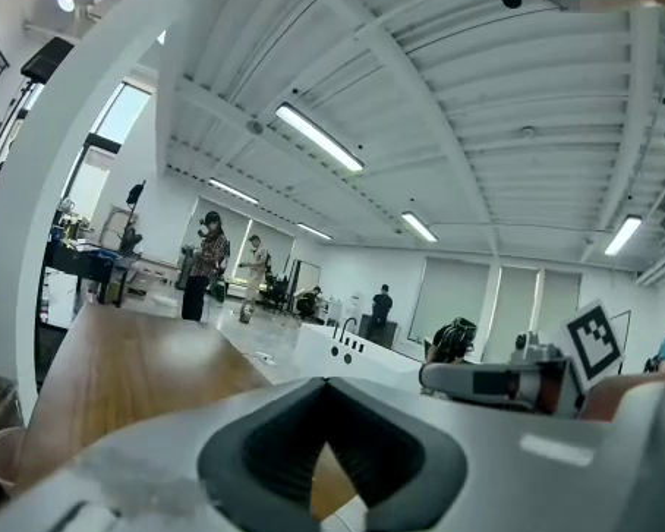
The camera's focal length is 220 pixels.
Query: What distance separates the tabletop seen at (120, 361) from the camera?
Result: About 0.41 m.
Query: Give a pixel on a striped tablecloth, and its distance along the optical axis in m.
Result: Striped tablecloth not visible.
